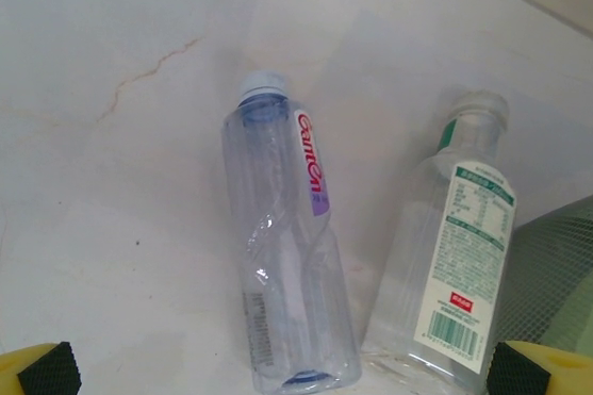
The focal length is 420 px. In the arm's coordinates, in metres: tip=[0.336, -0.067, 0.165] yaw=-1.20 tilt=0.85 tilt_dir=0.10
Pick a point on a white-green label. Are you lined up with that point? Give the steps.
White-green label: at (465, 275)
Spot straight below the gripper: (199, 365)
Error right in the image ~ 0.125 m
Error up in the image ~ 0.043 m
Image right, in the arm's axes = (cos(yaw), sin(yaw)) = (cos(-1.20), sin(-1.20)) = (0.362, -0.932)
Image up, in the arm's axes = (-sin(yaw), cos(yaw)) = (0.932, 0.362)
Move = error right * image right + error up * image up = 0.125 * (0.362, -0.932) + 0.043 * (0.932, 0.362) = (0.085, -0.101) m
New position = tip + move = (0.336, -0.067) + (0.085, -0.101) = (0.421, -0.168) m
Length of the move = sqrt(0.085**2 + (-0.101)**2) = 0.132 m
Lined up (within 0.02 m)? 0.132 >= 0.02, so no
